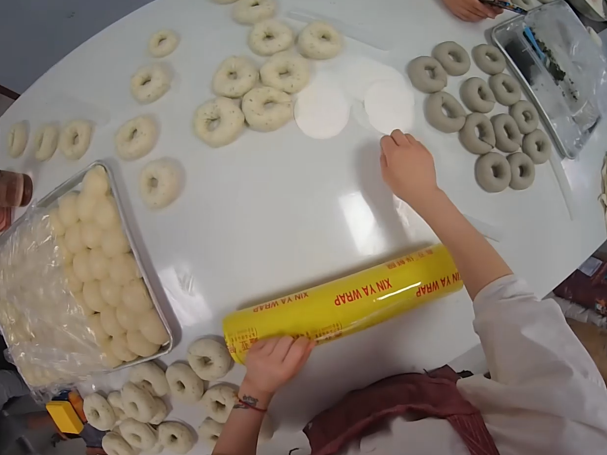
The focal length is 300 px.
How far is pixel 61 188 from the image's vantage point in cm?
47.9

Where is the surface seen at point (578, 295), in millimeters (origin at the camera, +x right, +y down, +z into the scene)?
(1621, 410, 1199)

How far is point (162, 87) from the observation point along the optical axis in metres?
0.49

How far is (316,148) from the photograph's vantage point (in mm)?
525

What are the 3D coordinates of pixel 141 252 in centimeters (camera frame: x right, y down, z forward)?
(-30.7, 4.5, 50.9)

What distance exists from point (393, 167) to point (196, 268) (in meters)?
0.38

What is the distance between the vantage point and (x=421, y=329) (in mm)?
551

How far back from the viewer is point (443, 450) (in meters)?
0.18

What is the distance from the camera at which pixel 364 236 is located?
531 millimetres

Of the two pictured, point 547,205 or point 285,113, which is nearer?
point 285,113

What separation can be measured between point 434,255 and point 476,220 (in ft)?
0.58

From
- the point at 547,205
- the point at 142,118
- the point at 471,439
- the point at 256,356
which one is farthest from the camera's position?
the point at 547,205

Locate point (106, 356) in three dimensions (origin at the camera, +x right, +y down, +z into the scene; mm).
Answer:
(-415, 262, 485)

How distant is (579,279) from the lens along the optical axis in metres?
1.21

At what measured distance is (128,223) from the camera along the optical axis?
499mm

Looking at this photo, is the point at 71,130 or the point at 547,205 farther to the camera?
the point at 547,205

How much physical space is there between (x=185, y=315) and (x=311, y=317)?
258 millimetres

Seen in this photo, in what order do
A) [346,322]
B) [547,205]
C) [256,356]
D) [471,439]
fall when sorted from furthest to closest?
[547,205] → [346,322] → [256,356] → [471,439]

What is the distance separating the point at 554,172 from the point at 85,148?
1.08 metres

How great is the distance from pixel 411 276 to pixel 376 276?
58 millimetres

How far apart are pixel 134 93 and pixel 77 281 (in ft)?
1.28

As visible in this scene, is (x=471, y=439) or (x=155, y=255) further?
(x=155, y=255)

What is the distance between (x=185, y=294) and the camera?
53.3 centimetres
